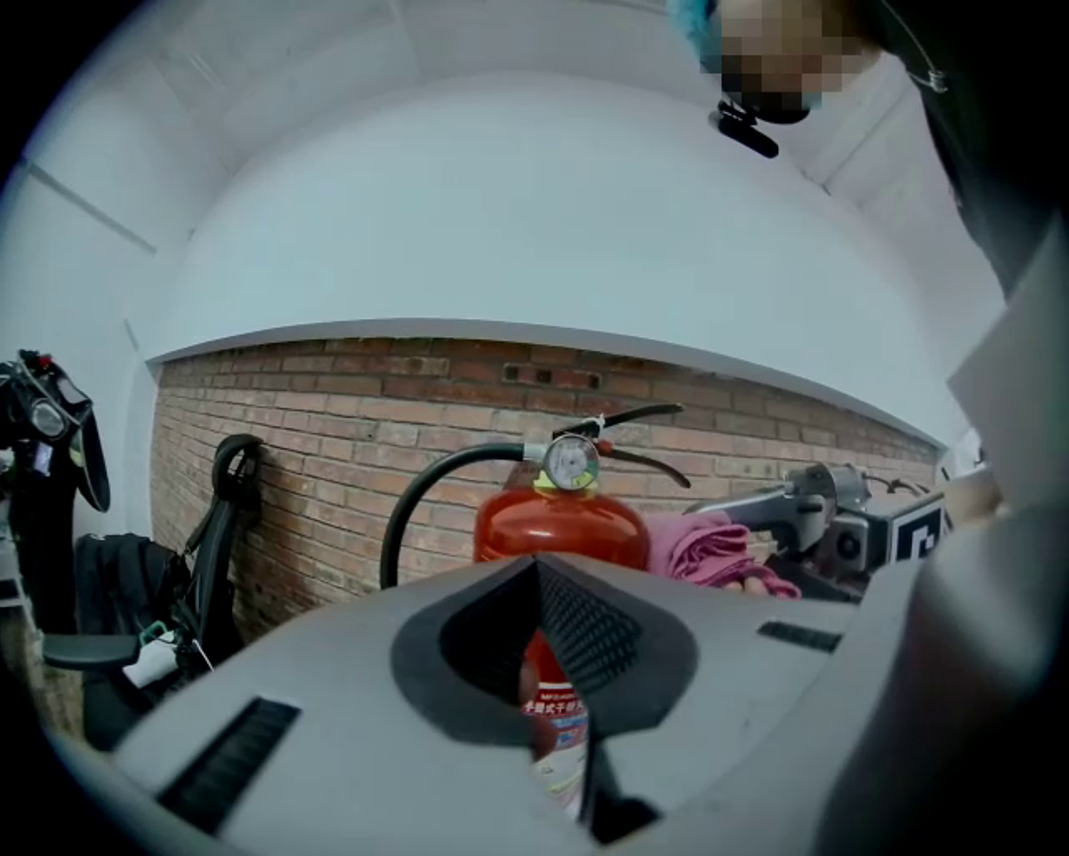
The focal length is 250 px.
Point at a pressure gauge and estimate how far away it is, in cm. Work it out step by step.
Pixel: (570, 465)
Edge pixels: (543, 463), (598, 463)
Span in the image = 598 − 543 = 55 px
True span ≈ 3.6 cm
Depth = focal length × true span ÷ span in the image = 250 × 3.6 ÷ 55 = 16.4 cm
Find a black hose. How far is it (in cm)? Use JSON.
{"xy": [495, 450], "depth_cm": 18.5}
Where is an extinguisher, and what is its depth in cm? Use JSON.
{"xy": [552, 507], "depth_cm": 15.4}
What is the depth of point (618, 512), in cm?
15.7
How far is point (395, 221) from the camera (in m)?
0.47
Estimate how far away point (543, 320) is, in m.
0.45
